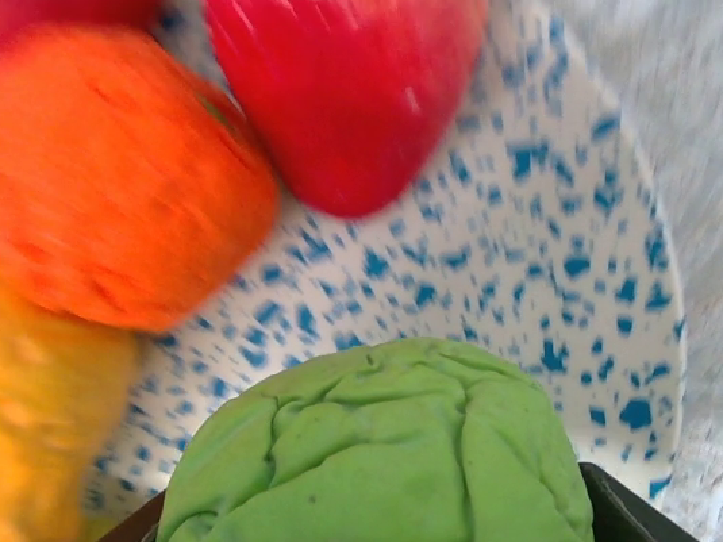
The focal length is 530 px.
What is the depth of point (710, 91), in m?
0.128
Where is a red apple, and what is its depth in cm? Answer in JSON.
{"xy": [347, 68], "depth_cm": 9.6}
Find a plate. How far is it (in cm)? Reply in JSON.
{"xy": [525, 248], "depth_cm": 13.2}
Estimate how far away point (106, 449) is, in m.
0.159
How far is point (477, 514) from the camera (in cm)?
6.7
